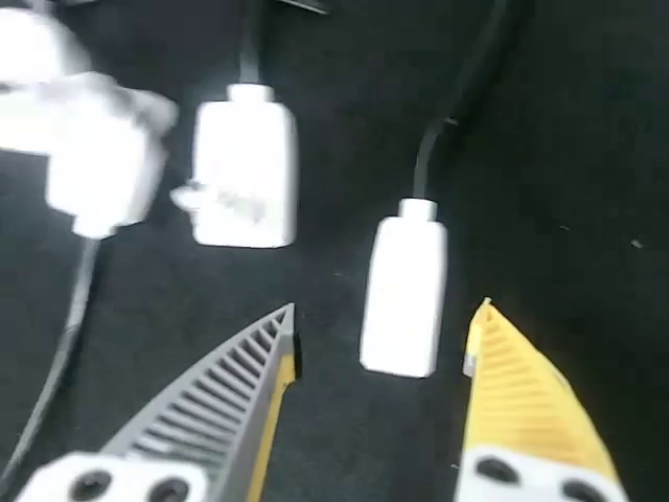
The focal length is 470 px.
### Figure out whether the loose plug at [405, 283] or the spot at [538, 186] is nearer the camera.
loose plug at [405, 283]

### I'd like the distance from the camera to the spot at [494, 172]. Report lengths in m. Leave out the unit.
0.170

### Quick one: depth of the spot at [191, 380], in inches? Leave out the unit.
3.8

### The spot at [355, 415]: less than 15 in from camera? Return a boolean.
True

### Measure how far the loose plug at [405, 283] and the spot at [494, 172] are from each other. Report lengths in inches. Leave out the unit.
2.3

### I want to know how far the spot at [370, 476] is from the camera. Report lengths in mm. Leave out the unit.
177

